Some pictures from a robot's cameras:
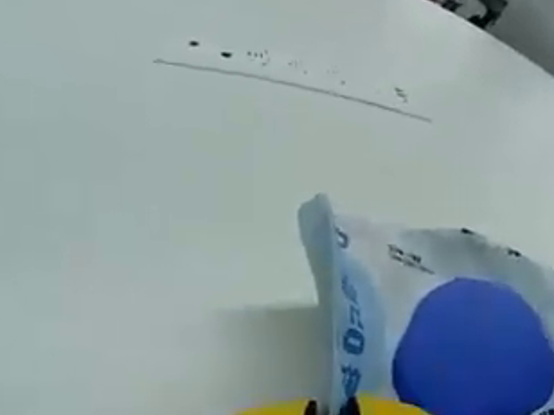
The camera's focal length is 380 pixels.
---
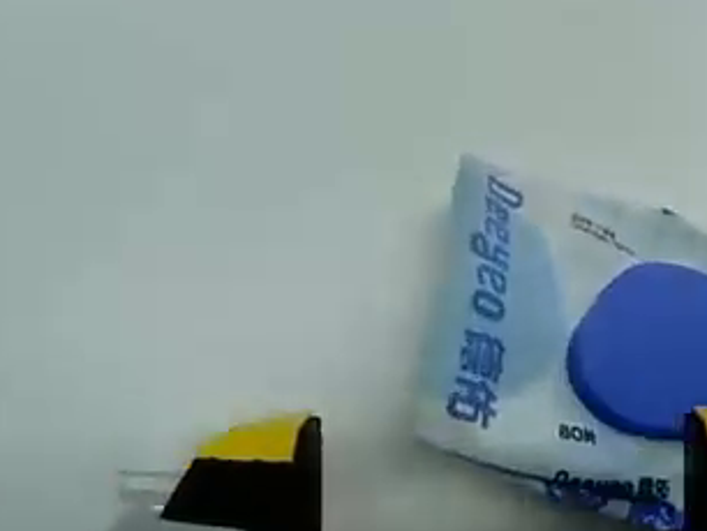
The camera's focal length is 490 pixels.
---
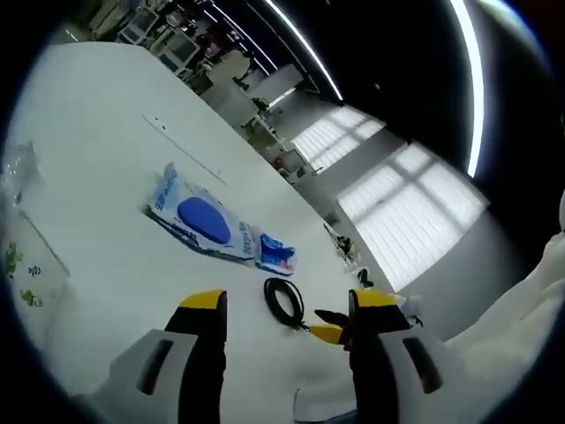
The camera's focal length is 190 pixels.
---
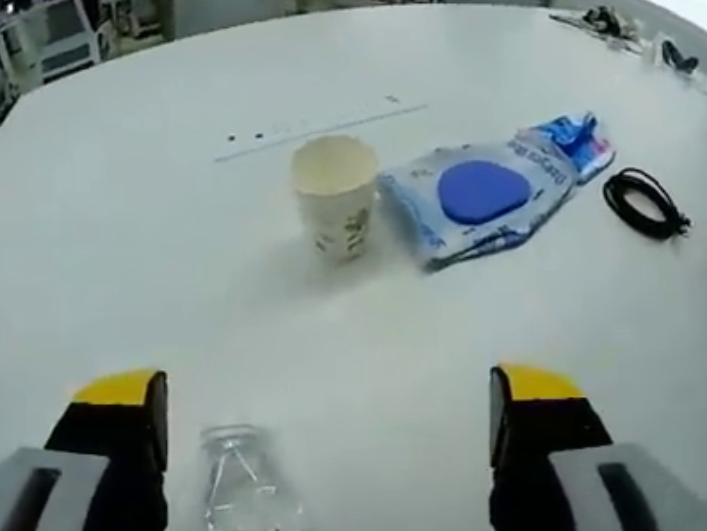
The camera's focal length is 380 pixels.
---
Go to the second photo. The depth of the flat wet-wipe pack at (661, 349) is 14.5 centimetres.
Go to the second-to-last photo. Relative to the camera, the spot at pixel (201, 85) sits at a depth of 202.8 centimetres.
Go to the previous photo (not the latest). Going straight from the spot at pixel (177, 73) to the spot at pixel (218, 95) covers 115.4 centimetres.
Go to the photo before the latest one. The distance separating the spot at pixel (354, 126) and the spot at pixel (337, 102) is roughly 142.6 centimetres.
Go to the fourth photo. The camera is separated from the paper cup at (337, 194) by 23.6 centimetres.
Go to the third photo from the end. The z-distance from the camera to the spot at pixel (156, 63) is 20.9 centimetres.
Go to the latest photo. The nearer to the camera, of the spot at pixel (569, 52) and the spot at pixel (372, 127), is the spot at pixel (372, 127).
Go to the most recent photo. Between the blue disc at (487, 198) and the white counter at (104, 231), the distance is 37.8 centimetres.
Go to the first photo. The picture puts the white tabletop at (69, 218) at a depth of 18.9 centimetres.
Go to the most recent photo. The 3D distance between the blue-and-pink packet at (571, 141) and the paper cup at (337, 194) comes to 33.2 centimetres.
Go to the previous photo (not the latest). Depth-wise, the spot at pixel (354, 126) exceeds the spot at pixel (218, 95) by 223.9 centimetres.
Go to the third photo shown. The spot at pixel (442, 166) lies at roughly 198.1 centimetres from the camera.
